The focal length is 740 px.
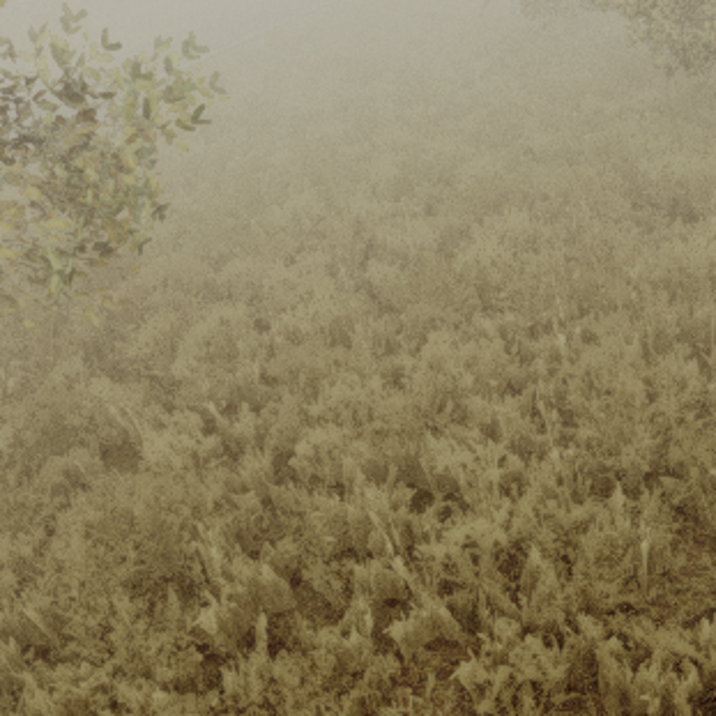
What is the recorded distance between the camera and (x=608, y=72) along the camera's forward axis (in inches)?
431

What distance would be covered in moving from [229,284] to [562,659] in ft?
18.5

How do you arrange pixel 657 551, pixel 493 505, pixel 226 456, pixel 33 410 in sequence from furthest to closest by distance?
pixel 33 410 > pixel 226 456 > pixel 493 505 > pixel 657 551

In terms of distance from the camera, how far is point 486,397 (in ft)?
16.8

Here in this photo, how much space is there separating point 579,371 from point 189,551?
2694 mm

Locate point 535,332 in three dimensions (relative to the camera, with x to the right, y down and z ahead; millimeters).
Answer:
(1475, -236, 6113)

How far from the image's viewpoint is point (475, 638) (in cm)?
396

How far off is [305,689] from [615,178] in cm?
651

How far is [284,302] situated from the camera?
6.88 m

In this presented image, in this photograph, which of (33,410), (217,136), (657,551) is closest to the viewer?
(657,551)

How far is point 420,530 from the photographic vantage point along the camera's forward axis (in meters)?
4.28

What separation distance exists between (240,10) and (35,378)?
3063 centimetres

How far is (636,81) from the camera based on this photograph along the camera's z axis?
10.8 meters

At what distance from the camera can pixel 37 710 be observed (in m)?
3.91

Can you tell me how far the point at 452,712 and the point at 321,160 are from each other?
26.3 feet

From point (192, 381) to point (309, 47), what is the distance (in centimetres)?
1564

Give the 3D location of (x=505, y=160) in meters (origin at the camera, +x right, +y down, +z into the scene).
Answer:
(1.83, -2.49, 8.97)

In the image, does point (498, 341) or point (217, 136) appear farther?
point (217, 136)

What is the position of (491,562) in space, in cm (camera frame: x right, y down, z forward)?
(73, 110, 412)

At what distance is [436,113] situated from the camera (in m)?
11.7

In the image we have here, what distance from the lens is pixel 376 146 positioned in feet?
34.2

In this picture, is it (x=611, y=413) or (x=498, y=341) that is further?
(x=498, y=341)

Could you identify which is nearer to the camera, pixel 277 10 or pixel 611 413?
pixel 611 413
